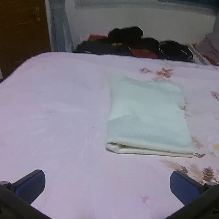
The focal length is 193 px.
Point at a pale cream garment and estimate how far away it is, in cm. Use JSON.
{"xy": [147, 116], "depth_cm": 47.3}
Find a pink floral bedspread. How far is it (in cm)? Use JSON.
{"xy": [36, 119], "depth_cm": 45.4}
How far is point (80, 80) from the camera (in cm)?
61.2
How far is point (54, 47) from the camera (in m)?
1.971
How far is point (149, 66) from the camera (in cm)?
70.1
